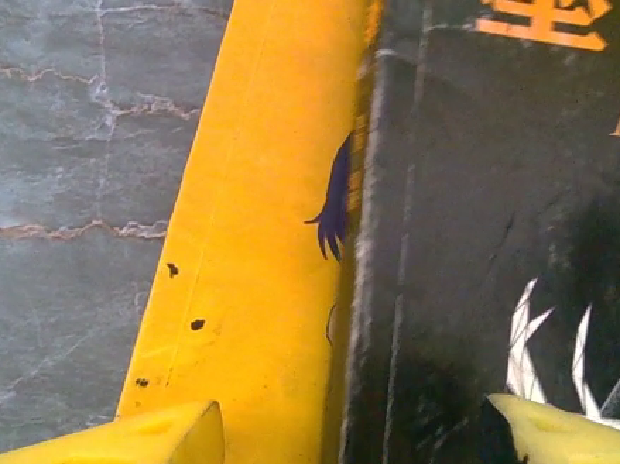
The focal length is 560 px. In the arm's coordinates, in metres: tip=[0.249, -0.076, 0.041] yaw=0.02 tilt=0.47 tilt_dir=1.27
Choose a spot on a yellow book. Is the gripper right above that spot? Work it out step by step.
Yellow book: pixel (267, 233)
Spot straight below the gripper: (342, 421)
Error right in the image ≈ -0.011 m
Error up in the image ≈ 0.033 m
Image right, in the arm's axes = (cos(yaw), sin(yaw)) = (cos(0.02), sin(0.02)) = (1.000, 0.020)
Image up, in the arm's axes = (-sin(yaw), cos(yaw)) = (-0.020, 1.000)
Move = error right × image right + error up × image up = -0.011 × (1.000, 0.020) + 0.033 × (-0.020, 1.000) = (-0.012, 0.033) m
New position = tip + move = (0.249, -0.076) + (-0.012, 0.033) = (0.237, -0.043) m
Distance to move = √((-0.012)² + 0.033²) = 0.035 m
Lined up (within 0.02 m)? 0.035 ≥ 0.02, so no
